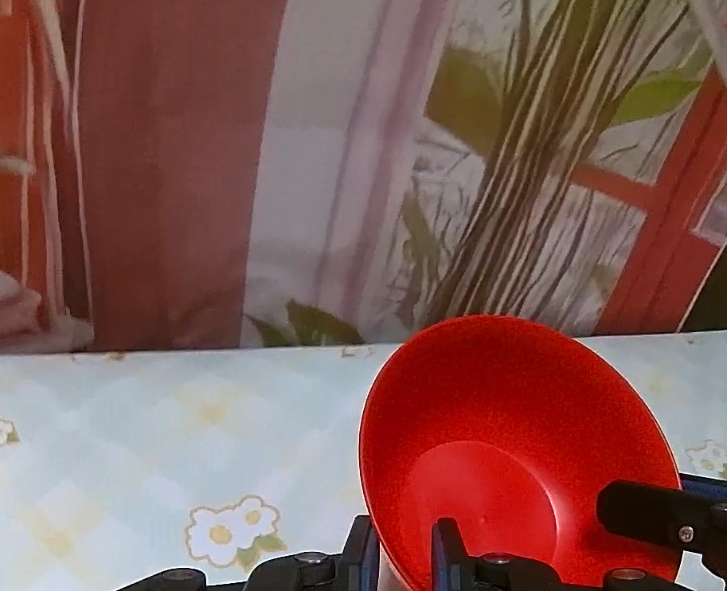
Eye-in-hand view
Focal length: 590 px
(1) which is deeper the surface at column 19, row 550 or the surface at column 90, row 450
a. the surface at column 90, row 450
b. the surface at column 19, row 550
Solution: a. the surface at column 90, row 450
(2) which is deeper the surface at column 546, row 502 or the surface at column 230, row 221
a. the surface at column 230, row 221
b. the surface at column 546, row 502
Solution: a. the surface at column 230, row 221
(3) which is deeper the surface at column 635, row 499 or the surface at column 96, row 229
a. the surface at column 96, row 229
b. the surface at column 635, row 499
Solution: a. the surface at column 96, row 229
